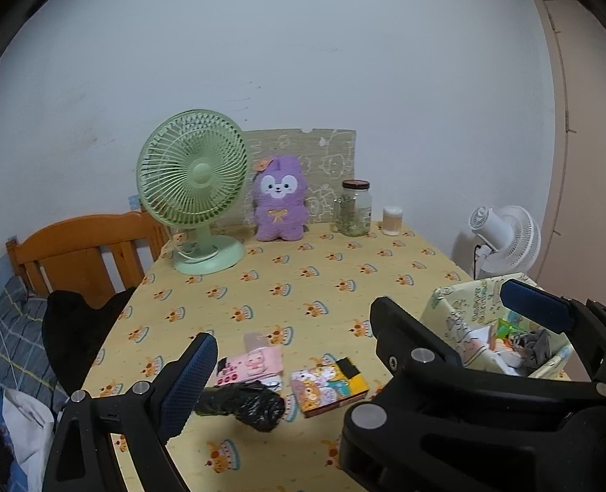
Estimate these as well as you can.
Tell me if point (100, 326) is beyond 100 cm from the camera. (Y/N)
N
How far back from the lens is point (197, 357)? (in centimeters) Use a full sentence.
From the viewpoint of this photo, point (197, 357) is 9.1 cm away.
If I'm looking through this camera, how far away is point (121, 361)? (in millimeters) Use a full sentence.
The range from the camera to point (121, 361) is 266 mm.
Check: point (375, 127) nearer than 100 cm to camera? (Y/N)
Y
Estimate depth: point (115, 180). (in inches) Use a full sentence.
From the viewpoint of this photo, point (115, 180) is 23.2 in away.
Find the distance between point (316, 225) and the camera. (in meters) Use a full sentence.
Looking through the camera, point (316, 225) is about 0.726 m away.
